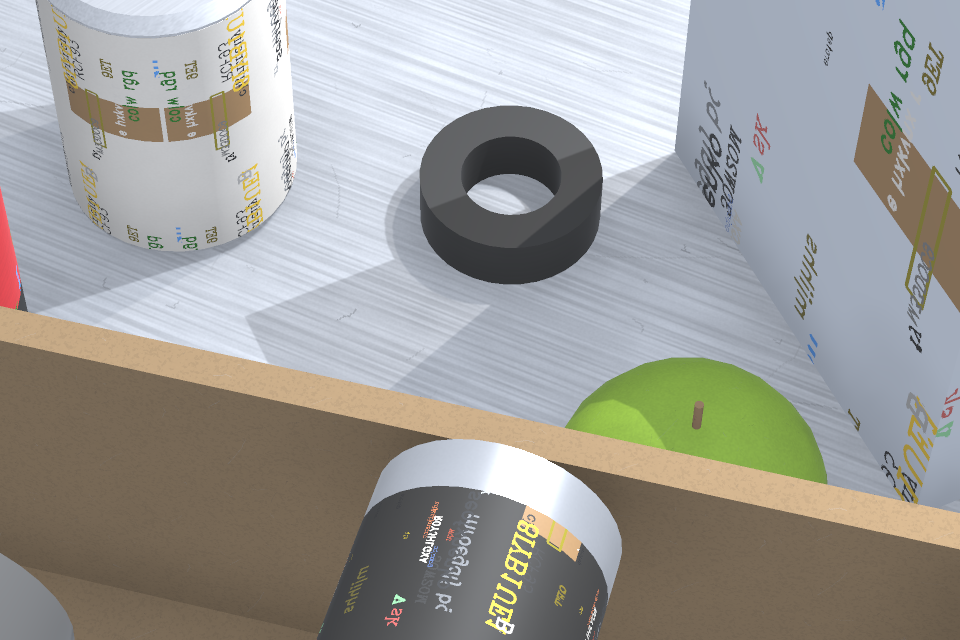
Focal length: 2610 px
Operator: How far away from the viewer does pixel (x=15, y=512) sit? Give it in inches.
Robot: 28.9 inches
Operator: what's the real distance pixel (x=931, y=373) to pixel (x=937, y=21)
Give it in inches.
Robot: 4.7 inches
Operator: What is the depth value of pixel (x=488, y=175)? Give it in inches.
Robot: 33.5 inches
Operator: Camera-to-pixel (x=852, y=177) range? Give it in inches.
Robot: 28.8 inches
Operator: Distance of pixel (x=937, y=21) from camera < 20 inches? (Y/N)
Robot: N
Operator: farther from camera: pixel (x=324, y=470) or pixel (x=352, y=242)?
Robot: Pixel (x=352, y=242)
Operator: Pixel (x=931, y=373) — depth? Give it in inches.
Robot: 28.6 inches
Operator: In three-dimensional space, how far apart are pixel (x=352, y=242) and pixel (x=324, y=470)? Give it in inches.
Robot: 6.8 inches
